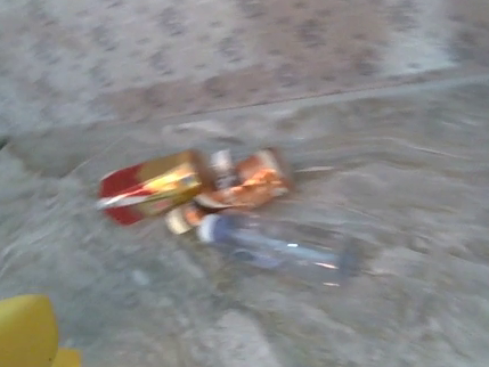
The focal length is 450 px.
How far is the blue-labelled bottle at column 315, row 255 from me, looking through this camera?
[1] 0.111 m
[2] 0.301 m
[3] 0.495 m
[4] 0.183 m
3
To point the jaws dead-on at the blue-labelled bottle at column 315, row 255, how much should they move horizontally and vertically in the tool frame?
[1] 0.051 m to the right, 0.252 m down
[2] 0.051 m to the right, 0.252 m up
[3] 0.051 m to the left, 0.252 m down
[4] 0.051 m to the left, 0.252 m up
1
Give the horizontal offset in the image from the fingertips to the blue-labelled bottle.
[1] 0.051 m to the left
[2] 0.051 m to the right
2
